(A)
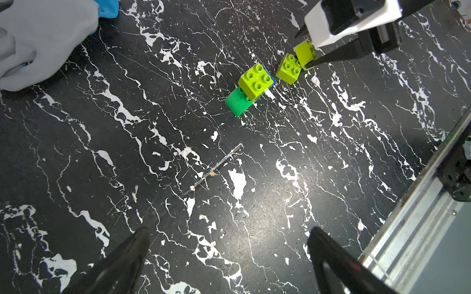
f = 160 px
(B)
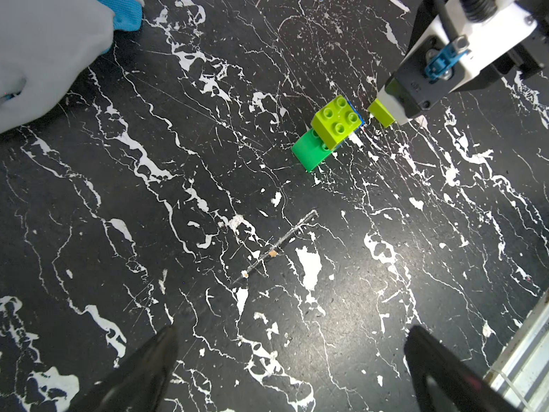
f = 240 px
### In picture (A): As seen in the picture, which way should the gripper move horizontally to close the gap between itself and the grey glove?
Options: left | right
left

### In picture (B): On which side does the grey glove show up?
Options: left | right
left

